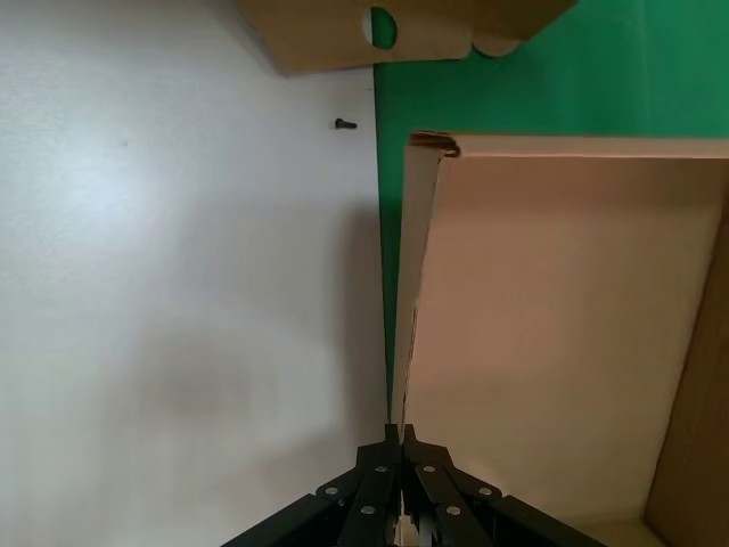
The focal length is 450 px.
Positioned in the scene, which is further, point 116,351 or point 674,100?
point 674,100

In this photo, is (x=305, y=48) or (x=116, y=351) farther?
(x=305, y=48)

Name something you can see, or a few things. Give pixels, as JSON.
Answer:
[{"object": "box wall", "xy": [416, 285]}]

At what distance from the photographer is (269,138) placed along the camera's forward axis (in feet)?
0.77

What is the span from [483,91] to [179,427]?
27.2cm

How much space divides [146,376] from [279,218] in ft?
0.33

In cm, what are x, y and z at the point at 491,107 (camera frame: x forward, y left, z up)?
(30.0, -8.4, 11.4)

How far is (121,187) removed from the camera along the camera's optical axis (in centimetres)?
20.4

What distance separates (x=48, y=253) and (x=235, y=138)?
0.327 ft

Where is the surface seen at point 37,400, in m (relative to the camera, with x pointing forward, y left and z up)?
(0.189, 0.141, -0.053)

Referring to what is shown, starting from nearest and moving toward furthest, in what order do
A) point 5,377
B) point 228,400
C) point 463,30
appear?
1. point 5,377
2. point 228,400
3. point 463,30

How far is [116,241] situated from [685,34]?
1.612 ft

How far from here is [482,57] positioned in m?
0.30

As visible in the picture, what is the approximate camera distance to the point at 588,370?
24.3cm

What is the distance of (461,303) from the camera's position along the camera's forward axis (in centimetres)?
21.5

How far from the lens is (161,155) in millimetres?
211

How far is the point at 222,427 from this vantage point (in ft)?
0.73

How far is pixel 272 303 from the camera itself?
0.23 metres
